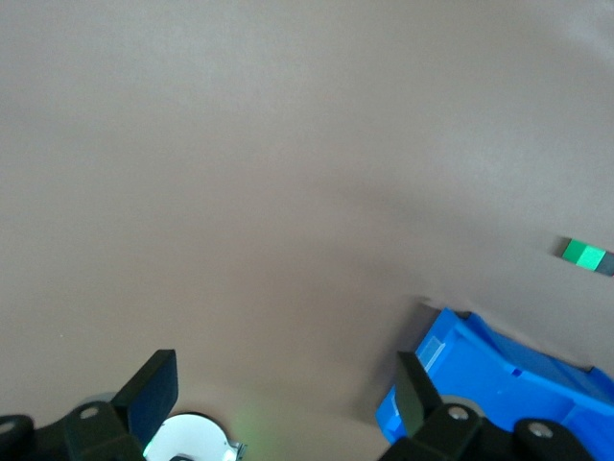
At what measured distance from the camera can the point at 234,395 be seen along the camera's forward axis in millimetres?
703

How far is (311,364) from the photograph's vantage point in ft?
2.24

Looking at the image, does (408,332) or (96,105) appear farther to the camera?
(408,332)

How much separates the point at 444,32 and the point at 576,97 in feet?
0.73

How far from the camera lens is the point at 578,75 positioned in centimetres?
54.1

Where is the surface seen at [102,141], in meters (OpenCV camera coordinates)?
(-0.322, -0.144, 0.572)

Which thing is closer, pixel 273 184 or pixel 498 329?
pixel 273 184

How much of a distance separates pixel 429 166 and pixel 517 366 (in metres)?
0.31

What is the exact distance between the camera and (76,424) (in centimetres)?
10.0

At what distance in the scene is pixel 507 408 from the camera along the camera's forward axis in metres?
0.70

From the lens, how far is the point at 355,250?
0.62 meters

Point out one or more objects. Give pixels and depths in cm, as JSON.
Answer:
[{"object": "green cube", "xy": [583, 254], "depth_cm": 59.0}]

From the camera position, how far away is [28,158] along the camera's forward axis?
58.0 centimetres

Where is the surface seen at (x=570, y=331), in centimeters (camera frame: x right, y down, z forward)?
(46.8, 17.5, 66.2)

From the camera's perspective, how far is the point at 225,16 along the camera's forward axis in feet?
1.71

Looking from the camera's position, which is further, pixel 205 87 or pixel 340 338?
pixel 340 338

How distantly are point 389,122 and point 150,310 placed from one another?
1.680ft

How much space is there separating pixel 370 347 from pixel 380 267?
0.15 metres
